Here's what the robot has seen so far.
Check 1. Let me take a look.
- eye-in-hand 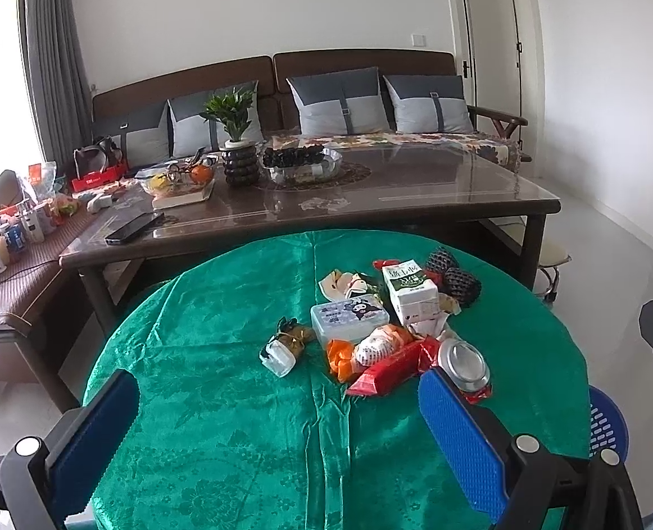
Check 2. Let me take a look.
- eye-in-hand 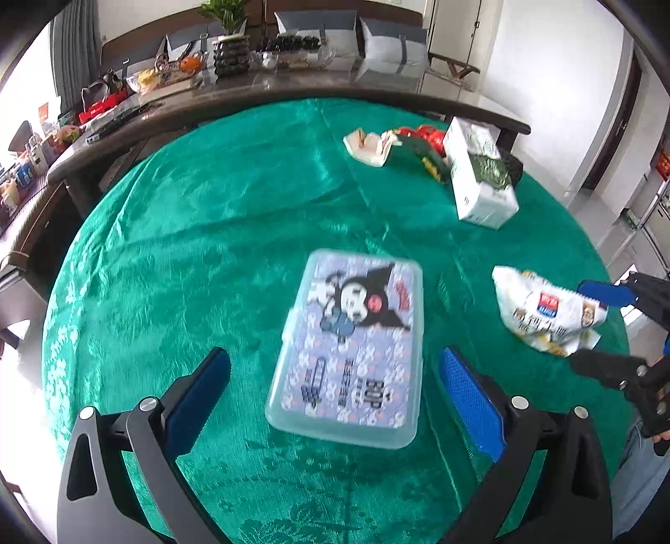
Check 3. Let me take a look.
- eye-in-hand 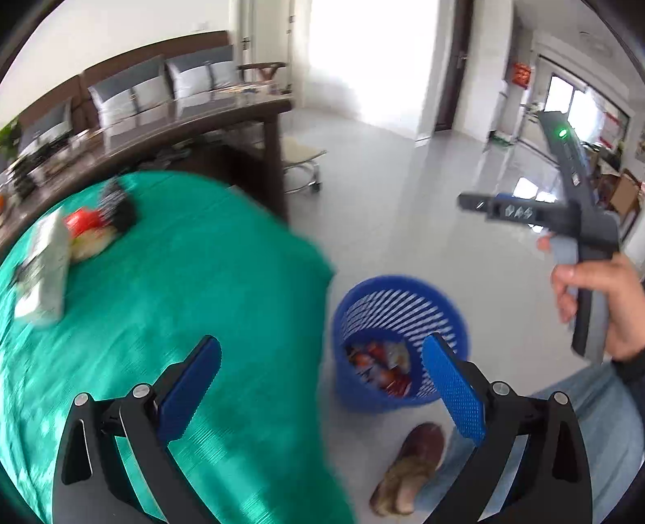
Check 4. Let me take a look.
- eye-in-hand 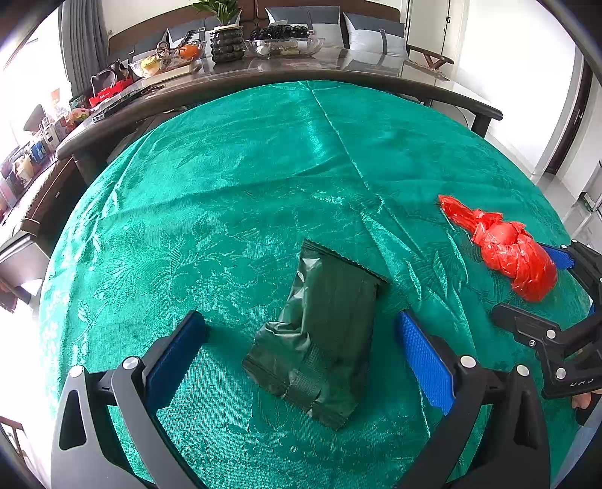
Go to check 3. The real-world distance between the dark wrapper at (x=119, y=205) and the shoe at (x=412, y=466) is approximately 63 cm.
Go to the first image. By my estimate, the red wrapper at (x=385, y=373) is 34 cm from the camera.
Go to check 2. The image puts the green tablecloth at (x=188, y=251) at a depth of 16 cm.
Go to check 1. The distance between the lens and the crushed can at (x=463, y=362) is 32 cm.
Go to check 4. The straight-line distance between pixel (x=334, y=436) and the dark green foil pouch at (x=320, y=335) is 5 cm.
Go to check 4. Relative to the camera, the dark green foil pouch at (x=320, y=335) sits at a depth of 9 cm.
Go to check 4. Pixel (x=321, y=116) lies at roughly 25 cm from the camera.
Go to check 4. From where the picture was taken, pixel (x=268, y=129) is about 23 cm away.
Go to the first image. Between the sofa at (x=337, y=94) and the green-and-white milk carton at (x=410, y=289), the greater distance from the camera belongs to the sofa.
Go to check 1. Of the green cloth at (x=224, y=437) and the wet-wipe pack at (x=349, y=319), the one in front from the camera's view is the green cloth.
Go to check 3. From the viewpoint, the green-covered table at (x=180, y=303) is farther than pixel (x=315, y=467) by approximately 6 cm.
